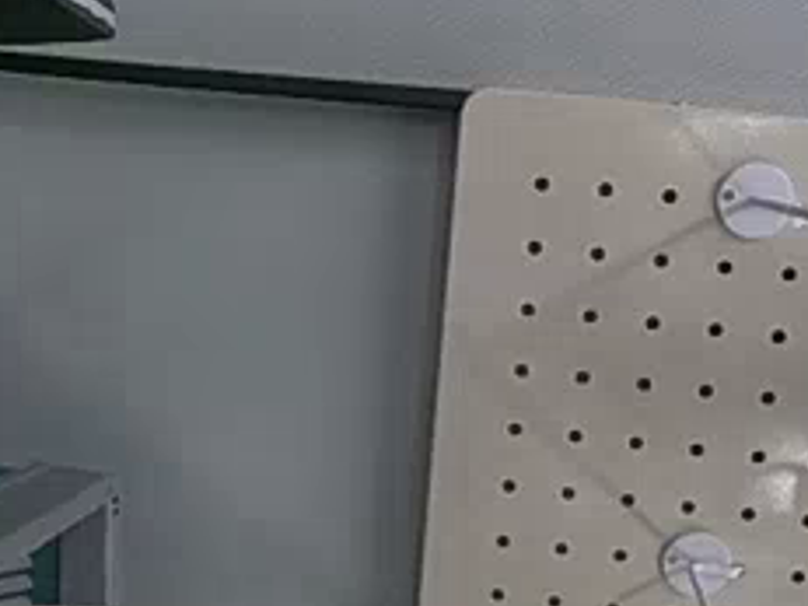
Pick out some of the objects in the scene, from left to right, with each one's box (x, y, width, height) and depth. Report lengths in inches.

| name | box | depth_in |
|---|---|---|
| white round hook | [661, 532, 84, 63] | 14.4 |
| white round hook | [714, 161, 87, 77] | 13.1 |

